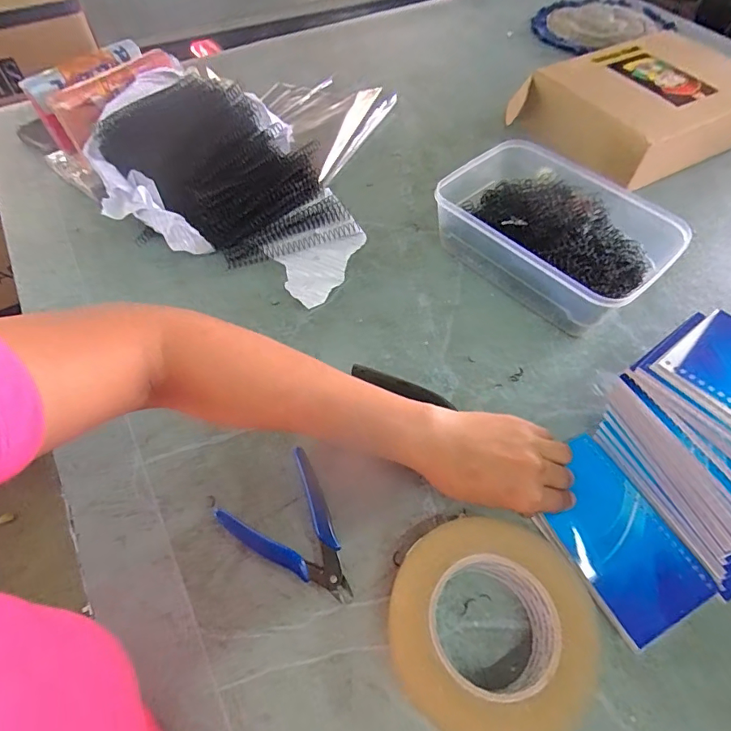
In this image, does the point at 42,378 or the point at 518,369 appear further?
the point at 518,369

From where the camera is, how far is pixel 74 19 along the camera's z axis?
3.468ft

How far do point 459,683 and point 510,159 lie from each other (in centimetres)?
54.9

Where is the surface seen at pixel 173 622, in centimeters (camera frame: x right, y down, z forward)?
(-14.1, 18.8, 33.7)

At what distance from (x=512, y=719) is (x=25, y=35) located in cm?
149.1

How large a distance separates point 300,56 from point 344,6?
2.627 feet

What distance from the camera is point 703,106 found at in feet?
2.015

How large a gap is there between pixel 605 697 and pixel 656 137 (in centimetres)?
59.7

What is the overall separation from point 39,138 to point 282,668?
30.25 inches

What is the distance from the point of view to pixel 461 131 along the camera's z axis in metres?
0.697

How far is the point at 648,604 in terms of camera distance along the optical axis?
1.072 ft

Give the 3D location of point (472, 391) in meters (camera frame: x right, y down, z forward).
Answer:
(0.102, 0.024, 0.439)

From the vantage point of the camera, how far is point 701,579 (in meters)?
0.333

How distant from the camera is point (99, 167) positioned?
1.675ft

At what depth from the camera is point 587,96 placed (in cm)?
63.9

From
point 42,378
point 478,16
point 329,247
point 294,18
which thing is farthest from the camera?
point 294,18

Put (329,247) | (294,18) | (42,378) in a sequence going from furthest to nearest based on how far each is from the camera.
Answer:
1. (294,18)
2. (329,247)
3. (42,378)

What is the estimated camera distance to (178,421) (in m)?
0.422

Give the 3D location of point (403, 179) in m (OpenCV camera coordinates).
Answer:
(0.053, -0.257, 0.638)

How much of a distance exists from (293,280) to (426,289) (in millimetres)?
150

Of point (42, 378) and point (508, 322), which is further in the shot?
point (508, 322)

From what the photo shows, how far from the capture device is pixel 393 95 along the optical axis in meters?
0.744
